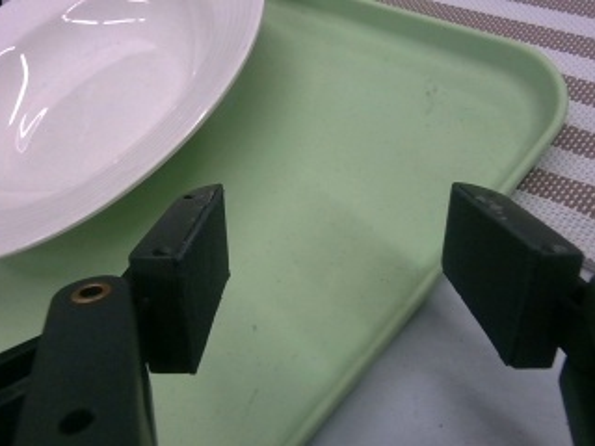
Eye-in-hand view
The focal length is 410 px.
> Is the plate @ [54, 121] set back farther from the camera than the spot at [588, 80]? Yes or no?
Yes.
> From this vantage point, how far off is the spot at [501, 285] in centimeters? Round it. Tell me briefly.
Estimated at 8 cm.
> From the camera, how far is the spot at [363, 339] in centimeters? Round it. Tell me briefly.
12 cm from the camera.
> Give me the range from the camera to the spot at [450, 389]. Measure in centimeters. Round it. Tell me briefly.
Estimated at 11 cm.
